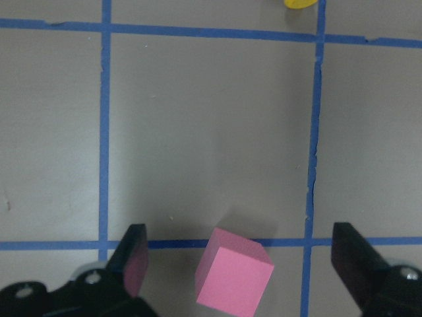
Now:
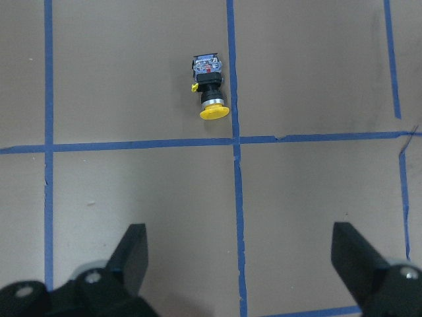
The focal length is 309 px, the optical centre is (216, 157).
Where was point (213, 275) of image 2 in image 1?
[281, 188]
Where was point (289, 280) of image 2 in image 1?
[360, 201]
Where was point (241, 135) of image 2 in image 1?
[326, 31]
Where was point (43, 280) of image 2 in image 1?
[99, 176]
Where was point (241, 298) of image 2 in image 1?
[308, 215]
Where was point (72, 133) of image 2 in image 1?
[133, 12]
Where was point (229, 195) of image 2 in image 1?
[306, 102]
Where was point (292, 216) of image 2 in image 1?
[373, 132]
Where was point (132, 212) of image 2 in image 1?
[197, 112]
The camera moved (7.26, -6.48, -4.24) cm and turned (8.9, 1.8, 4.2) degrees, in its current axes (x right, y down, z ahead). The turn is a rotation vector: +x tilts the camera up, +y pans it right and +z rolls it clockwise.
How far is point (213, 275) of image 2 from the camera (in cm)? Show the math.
In image 1: (281, 188)
Lens distortion: small
Corrected for the turn = (281, 188) rotated by (-8.9, -1.8, -4.2) degrees = (276, 233)
Shift in x = 276 - 213 = 63 px
Pixels from centre = 276 - 216 = 60 px
Depth = (focal length × move right - pixels from centre × move ahead) / shift = (309 × 7.26 - 60 × (-4.24)) / 63 = (2243.34 - (-254.4)) / 63 = 2497.74 / 63 = 39.6 cm
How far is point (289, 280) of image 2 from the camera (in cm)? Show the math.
In image 1: (360, 201)
Lens distortion: small
Corrected for the turn = (360, 201) rotated by (-8.9, -1.8, -4.2) degrees = (357, 240)
Shift in x = 357 - 289 = 68 px
Pixels from centre = 357 - 216 = 141 px
Depth = (focal length × move right - pixels from centre × move ahead) / shift = (309 × 7.26 - 141 × (-4.24)) / 68 = (2243.34 - (-597.84)) / 68 = 2841.18 / 68 = 41.8 cm
